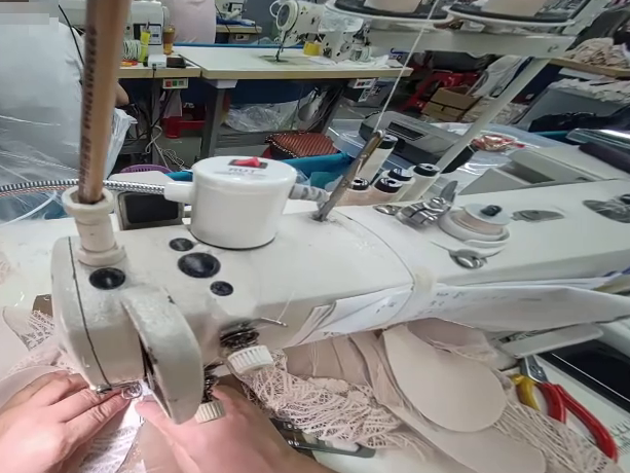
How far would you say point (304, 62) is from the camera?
166.8 cm

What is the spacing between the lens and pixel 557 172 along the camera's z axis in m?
0.382

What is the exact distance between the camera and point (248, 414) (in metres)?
0.216

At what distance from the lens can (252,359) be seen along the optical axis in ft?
0.341

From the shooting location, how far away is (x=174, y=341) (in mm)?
66

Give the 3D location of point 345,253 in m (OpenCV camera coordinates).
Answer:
(0.012, 0.011, 0.163)

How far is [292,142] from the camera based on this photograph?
1.640 meters

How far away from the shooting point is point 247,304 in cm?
12.0

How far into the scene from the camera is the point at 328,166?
82.1 cm

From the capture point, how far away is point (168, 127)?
223.7 cm

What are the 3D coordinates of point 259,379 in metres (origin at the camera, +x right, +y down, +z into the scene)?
(-0.040, 0.156, 0.254)

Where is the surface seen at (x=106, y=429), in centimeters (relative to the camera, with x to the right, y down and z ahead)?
(-15.2, 20.1, 18.9)
